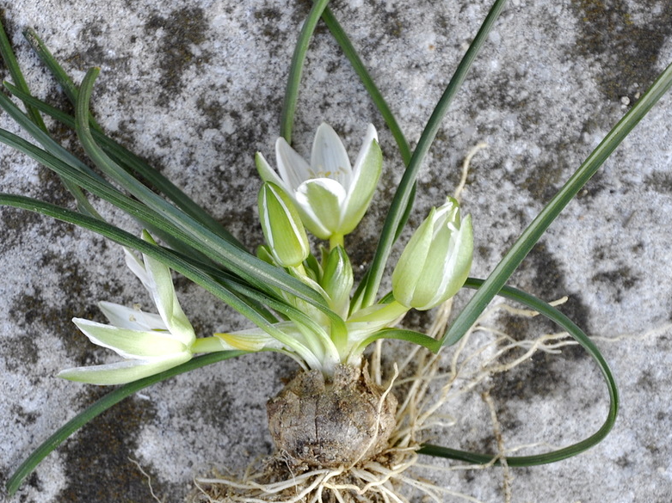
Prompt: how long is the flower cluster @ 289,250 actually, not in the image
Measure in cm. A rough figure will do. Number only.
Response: 8

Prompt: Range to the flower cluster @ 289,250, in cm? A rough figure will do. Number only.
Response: 18

